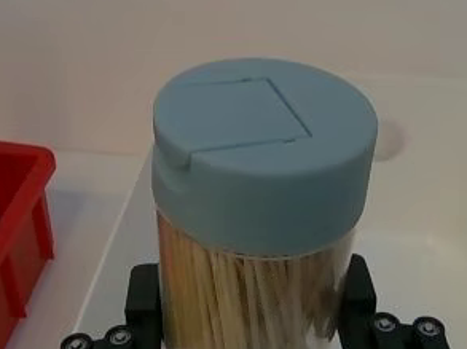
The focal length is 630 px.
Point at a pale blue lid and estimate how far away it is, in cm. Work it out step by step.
Position in the image: (262, 139)
Opposite edges: (153, 151), (371, 163)
Size in the image = sqrt((371 - 153)^2 + (163 - 151)^2) = 218 px
Real size: about 4.2 cm
Depth = focal length * real size / size in the image = 630 * 4.2 / 218 = 12.1 cm
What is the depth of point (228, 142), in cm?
11.7
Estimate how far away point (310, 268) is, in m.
0.13
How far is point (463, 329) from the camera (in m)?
0.34
